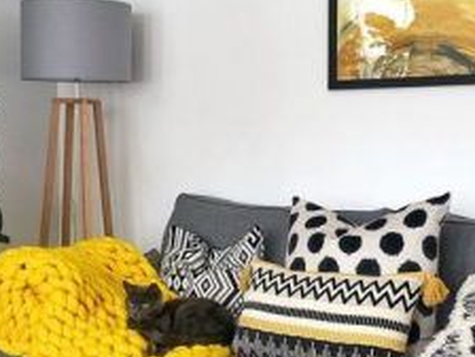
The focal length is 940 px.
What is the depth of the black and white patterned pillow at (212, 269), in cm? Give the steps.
Endpoints: (160, 254), (264, 254)
Physical size ~ 33.1 cm
Size in pixels = 264 - 160 = 104 px
Depth = focal length * physical size / size in pixels = 940 * 33.1 / 104 = 299.2 cm
